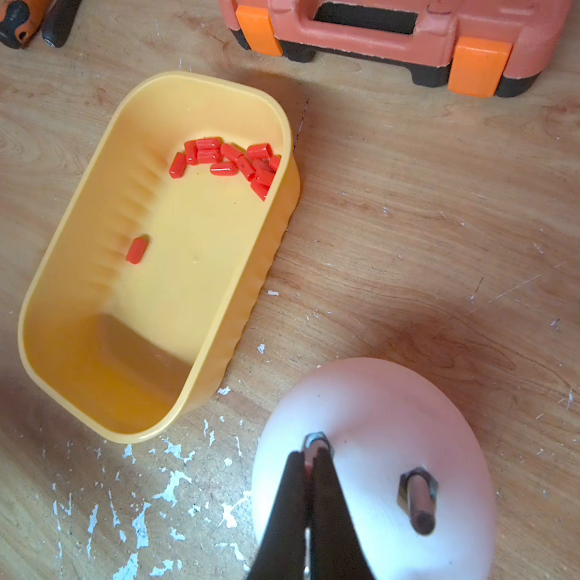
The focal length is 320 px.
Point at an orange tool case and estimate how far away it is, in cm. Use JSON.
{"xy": [479, 47], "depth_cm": 21.6}
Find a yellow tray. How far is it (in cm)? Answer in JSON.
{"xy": [128, 335], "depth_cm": 29.9}
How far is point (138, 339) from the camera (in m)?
0.296
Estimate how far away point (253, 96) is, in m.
0.235
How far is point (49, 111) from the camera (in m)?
0.396
